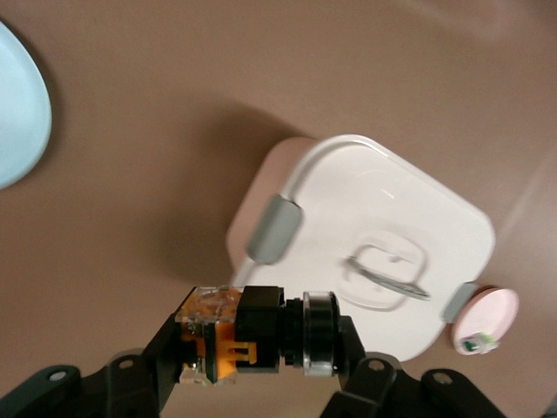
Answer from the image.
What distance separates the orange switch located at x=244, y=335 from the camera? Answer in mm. 131 mm from the camera.
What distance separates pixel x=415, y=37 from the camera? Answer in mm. 465 mm from the camera.
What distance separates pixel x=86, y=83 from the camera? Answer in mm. 349 mm from the camera.
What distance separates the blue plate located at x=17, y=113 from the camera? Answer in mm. 331 mm from the camera.
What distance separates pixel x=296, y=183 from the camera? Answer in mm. 309 mm from the camera.
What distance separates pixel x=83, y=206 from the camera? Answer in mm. 392 mm from the camera.
